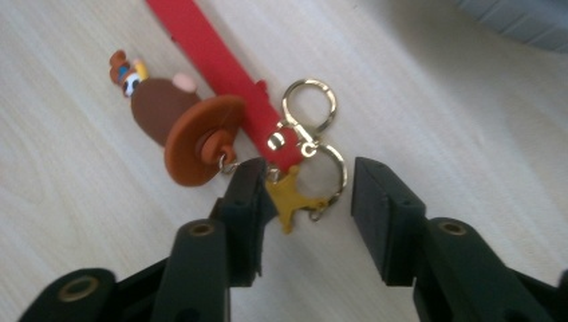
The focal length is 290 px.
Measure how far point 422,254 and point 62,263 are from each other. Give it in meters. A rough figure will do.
0.17

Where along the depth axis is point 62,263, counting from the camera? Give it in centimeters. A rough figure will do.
15

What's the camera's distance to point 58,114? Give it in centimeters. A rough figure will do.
14

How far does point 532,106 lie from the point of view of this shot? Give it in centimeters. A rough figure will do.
12

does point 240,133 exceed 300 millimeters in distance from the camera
No

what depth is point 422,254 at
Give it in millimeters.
68

